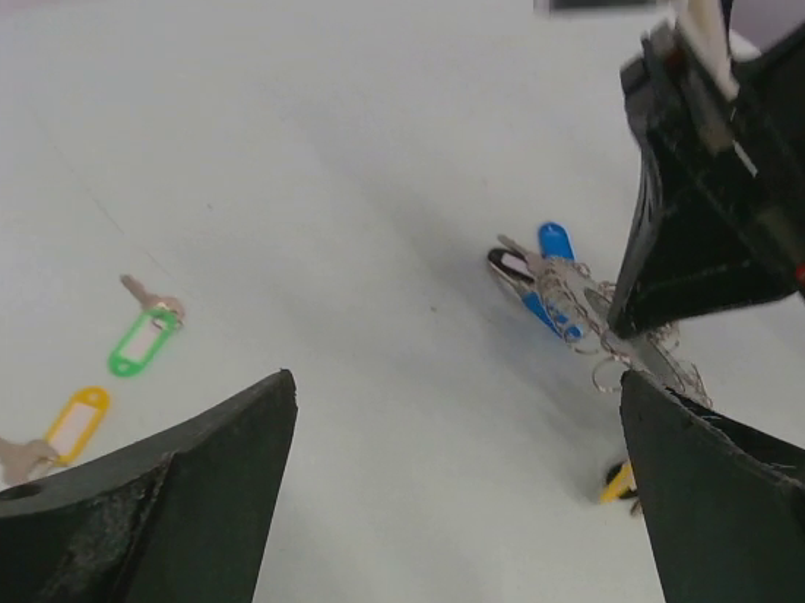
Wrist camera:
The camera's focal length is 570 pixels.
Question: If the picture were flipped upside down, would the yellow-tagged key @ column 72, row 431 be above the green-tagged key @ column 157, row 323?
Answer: yes

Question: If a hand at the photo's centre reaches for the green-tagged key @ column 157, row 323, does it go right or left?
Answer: left

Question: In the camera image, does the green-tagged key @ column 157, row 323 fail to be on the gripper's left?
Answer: no

